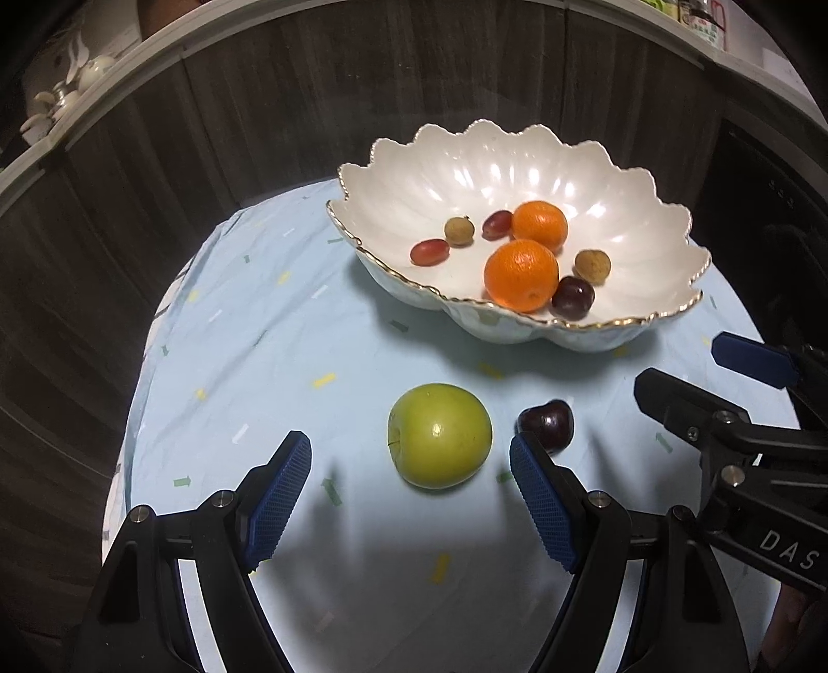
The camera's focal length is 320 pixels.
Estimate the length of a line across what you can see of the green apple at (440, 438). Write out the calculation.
Physical span ≈ 4.7 cm
Opposite edges: (423, 384), (456, 485)
Span in pixels = √((456 − 423)² + (485 − 384)²) = 106 px
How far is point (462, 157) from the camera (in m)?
0.280
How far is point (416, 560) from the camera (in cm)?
12.7
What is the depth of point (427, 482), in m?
0.127
